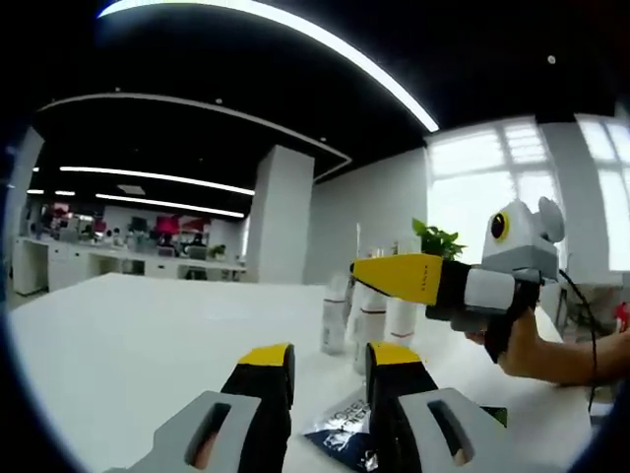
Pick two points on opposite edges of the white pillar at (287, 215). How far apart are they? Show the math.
Real span ≈ 85.9 cm
Opposite edges: (251, 212), (308, 217)
Apparent span = √((308 − 251)² + (217 − 212)²) = 57 px
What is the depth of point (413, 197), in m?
2.389
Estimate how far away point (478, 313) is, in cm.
9.2
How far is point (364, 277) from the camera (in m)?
0.114
